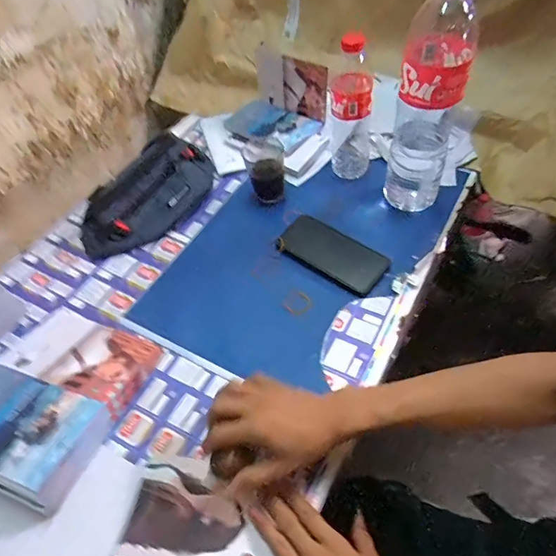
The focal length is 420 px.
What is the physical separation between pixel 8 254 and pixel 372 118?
708mm

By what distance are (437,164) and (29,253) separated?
672 millimetres

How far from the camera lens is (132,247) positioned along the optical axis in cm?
70.3

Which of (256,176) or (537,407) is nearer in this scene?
(537,407)

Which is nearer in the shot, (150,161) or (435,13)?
(435,13)

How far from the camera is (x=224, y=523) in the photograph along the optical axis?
438 millimetres

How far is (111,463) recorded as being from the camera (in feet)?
1.62

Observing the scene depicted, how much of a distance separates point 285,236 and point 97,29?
530mm

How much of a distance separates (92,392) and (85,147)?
0.54 metres

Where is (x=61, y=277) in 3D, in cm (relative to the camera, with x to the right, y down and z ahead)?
(-33.5, 0.0, 68.3)

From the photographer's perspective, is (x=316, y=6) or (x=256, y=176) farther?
(x=316, y=6)

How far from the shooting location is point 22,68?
2.328ft

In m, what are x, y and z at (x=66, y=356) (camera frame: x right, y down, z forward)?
(-0.275, 0.103, 0.571)

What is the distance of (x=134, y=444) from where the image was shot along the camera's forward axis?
508mm

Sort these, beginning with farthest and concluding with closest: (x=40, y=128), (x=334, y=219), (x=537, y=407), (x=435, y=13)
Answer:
(x=40, y=128)
(x=334, y=219)
(x=435, y=13)
(x=537, y=407)

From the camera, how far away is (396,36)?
0.85 metres

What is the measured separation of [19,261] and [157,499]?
466 mm

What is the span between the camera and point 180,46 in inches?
36.07

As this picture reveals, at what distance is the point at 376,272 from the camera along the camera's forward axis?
1.985ft

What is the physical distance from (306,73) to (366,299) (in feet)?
1.44

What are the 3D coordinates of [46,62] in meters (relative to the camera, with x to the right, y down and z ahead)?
(-0.385, -0.360, 0.740)

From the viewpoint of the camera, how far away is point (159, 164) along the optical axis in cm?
73.2

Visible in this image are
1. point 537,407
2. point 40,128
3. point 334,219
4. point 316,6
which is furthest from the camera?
point 316,6
